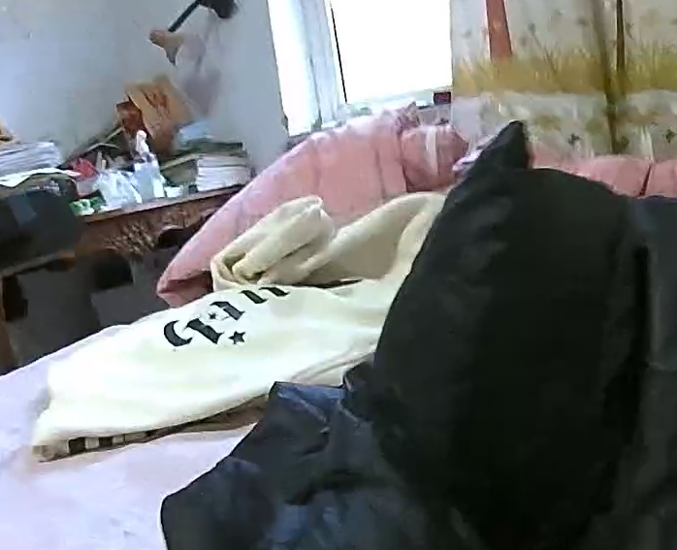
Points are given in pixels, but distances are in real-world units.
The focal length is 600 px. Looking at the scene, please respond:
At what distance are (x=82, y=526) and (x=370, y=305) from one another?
0.372m

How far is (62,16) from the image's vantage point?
182.9 centimetres

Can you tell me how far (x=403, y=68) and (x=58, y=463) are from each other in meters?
1.556

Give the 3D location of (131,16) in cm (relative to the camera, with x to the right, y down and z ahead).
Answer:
(-76.0, -100.2, 200.3)

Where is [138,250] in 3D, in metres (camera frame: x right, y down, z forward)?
(-0.521, -0.078, 1.505)

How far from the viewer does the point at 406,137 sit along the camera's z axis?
0.800 meters

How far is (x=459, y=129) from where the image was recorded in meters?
1.341

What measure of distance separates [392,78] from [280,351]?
1.399m

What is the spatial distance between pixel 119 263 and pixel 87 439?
1.430m

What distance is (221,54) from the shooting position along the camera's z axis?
1.858m

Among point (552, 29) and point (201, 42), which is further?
point (201, 42)

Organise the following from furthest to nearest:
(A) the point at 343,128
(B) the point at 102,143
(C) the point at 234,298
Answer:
(B) the point at 102,143, (A) the point at 343,128, (C) the point at 234,298

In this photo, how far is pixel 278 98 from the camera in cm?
177.7

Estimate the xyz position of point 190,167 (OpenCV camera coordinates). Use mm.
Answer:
(-432, -329, 1713)

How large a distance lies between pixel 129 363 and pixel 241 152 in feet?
4.442

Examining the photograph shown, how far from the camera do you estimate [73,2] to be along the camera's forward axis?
1858 millimetres

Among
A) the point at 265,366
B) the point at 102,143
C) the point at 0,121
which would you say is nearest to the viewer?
the point at 265,366

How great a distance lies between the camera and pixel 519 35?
119.4cm

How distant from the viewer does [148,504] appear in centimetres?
37.0

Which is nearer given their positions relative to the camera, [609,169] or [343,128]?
[609,169]

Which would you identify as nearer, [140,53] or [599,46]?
[599,46]

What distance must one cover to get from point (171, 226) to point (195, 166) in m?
0.220

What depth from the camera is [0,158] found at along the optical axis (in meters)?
1.321
